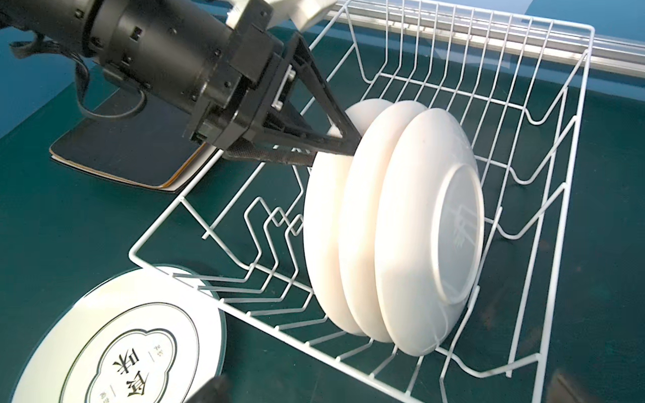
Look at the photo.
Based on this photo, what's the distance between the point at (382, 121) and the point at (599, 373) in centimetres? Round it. 30
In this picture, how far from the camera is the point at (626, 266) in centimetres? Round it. 31
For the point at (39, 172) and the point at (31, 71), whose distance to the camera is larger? point at (31, 71)
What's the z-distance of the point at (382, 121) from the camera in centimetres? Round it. 24
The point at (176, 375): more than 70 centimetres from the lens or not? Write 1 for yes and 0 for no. 0
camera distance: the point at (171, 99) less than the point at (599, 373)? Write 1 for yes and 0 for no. 1
